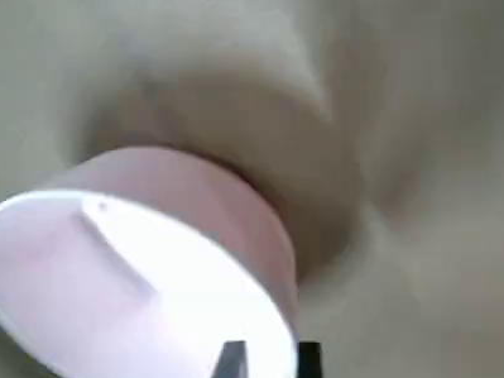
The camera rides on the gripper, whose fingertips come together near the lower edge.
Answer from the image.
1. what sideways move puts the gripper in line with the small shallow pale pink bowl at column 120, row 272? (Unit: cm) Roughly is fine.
Roughly 7 centimetres left for the small shallow pale pink bowl at column 120, row 272.
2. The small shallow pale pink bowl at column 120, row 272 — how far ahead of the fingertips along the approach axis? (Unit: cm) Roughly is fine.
About 7 centimetres along the axis.
